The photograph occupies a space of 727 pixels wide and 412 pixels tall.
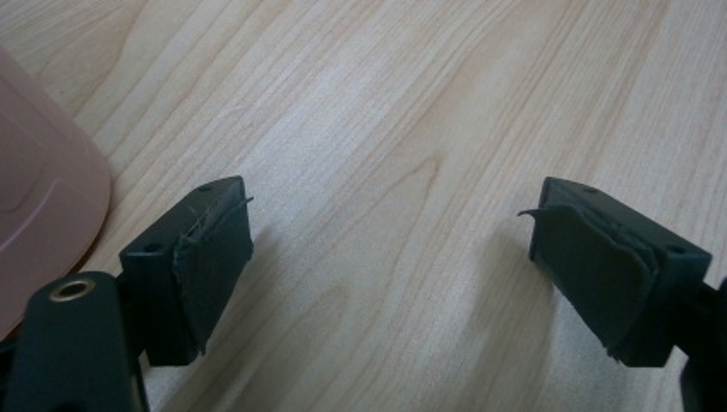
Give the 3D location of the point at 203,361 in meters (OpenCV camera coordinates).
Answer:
(-0.039, 0.038, 0.091)

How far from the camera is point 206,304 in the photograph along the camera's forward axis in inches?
2.76

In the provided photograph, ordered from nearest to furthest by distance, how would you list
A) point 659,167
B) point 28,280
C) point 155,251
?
point 155,251
point 28,280
point 659,167

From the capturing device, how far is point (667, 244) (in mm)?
61

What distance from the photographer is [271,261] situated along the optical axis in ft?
0.332

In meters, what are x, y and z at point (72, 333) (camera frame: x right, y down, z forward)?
(-0.041, 0.018, 0.052)

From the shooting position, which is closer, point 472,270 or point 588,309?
point 588,309

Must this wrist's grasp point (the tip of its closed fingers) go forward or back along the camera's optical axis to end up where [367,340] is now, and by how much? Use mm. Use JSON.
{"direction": "back", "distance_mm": 18}

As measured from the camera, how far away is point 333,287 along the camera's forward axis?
9.8cm

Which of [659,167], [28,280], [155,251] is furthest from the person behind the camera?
[659,167]

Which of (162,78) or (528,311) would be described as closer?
(528,311)

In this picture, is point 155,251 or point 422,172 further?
point 422,172

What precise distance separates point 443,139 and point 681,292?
7.3 centimetres

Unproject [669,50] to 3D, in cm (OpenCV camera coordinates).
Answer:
(11.3, -5.7, 13.6)

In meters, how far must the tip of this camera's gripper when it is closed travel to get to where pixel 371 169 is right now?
0.015

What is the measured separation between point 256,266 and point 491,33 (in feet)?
0.386

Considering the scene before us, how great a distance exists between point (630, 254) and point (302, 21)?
0.130 m

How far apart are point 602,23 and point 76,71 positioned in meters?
0.194

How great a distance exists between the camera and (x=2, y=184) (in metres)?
0.072

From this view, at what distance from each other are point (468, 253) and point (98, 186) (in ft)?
0.337

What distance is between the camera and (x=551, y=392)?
0.291 feet

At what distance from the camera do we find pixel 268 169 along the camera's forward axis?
0.113 metres

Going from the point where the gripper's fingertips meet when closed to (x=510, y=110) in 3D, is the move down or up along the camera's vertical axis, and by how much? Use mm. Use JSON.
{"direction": "up", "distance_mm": 34}

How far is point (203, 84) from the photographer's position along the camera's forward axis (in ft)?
0.416

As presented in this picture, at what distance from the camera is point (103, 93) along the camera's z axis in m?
0.125

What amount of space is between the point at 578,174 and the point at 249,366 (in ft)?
0.355

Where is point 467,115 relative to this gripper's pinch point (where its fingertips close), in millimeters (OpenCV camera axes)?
(24, -32, 10)
